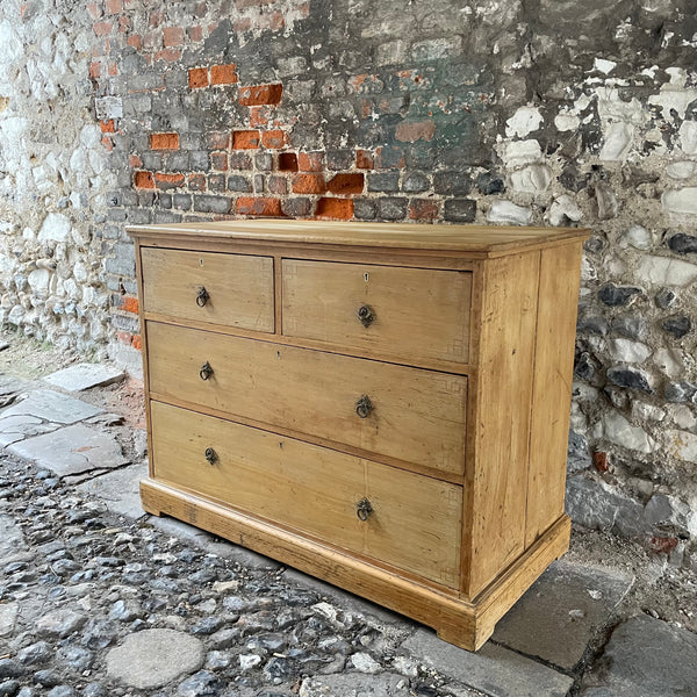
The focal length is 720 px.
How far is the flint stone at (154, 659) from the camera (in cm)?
184.6
